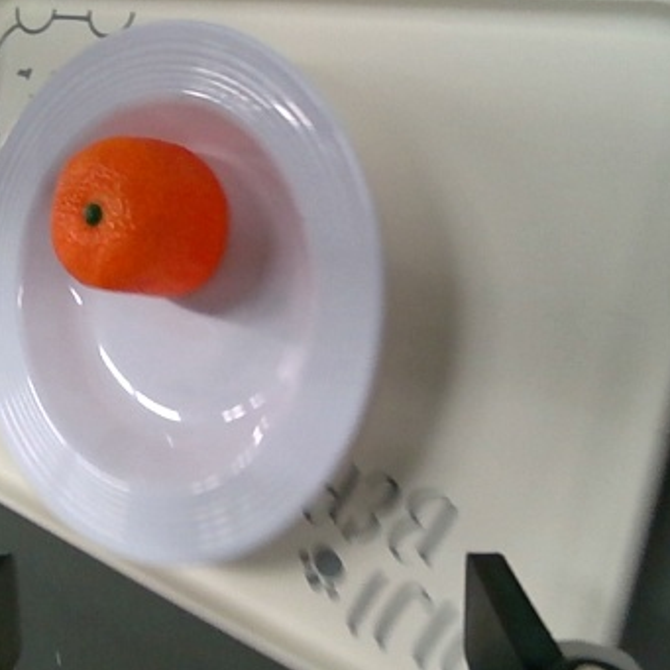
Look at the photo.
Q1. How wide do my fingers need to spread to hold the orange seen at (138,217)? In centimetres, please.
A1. To grasp the orange seen at (138,217), the gripper must open about 7.0 cm.

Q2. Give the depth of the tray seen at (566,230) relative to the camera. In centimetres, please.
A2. Along the camera's viewing axis, the tray seen at (566,230) is 25.9 cm out.

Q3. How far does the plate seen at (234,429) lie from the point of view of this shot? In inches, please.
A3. Measured from the camera, the plate seen at (234,429) is 12.9 in away.

